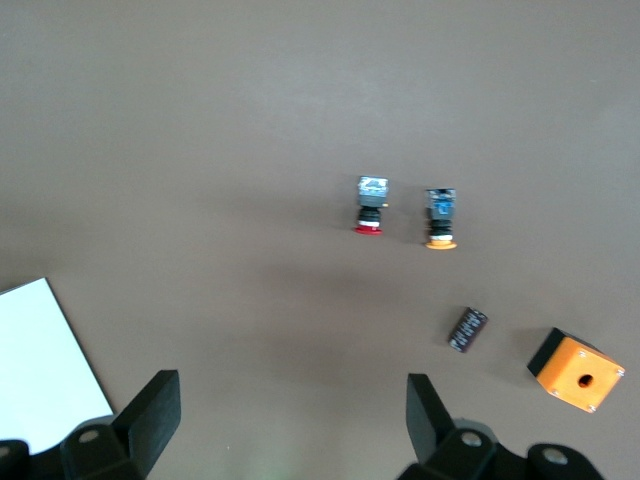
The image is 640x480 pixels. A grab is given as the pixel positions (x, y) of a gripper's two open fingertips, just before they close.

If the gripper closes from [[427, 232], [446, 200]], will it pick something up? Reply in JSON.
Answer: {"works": false, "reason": "too_narrow"}

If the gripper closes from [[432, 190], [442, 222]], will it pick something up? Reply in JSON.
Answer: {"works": false, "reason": "too_narrow"}

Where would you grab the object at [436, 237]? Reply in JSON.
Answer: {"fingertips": [[419, 216], [455, 216]]}

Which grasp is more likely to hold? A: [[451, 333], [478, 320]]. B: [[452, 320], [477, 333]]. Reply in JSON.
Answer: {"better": "B", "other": "too_narrow"}

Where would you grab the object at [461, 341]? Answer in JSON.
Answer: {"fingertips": [[454, 350], [478, 305]]}

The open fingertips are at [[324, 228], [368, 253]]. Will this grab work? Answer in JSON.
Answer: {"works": false, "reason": "misses"}

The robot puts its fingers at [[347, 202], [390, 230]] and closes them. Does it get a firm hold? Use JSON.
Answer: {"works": true}

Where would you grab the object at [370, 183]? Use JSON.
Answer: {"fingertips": [[351, 202], [389, 206]]}

